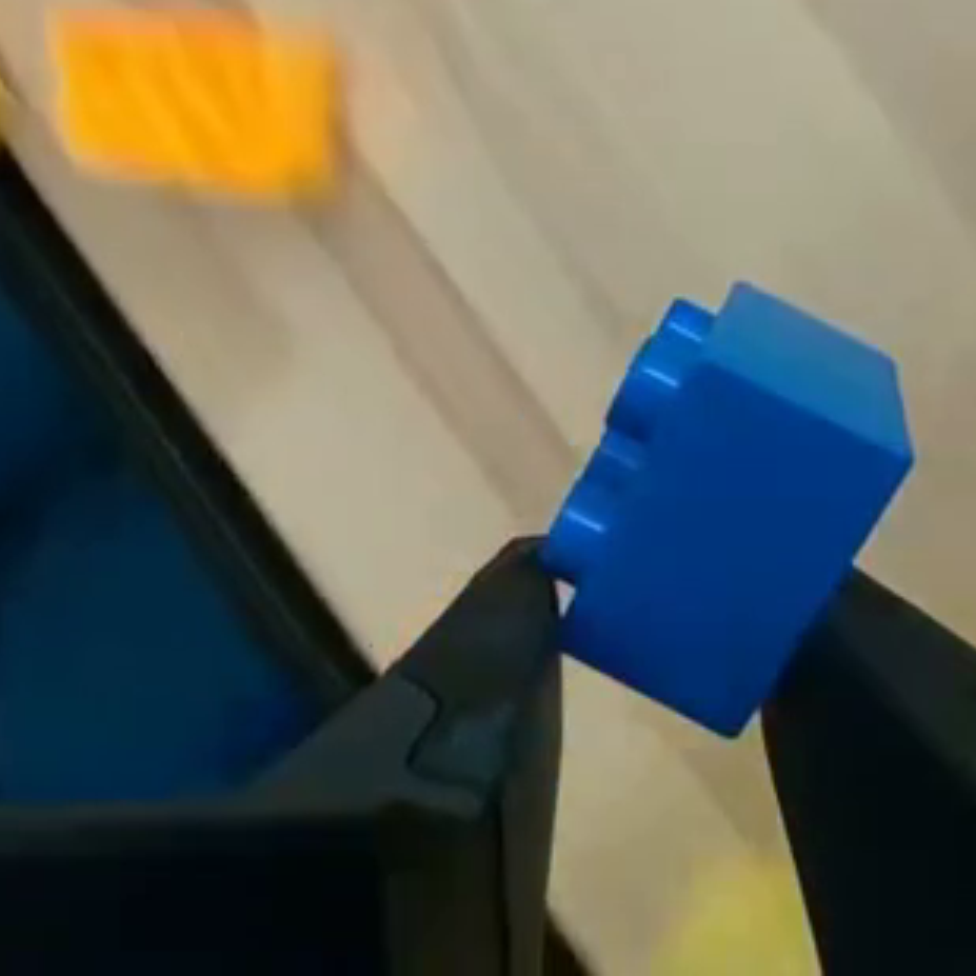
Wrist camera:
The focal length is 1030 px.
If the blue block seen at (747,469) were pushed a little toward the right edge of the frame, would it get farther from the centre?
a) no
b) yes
b

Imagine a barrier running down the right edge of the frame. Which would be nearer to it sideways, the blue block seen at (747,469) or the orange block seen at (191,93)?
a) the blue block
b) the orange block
a

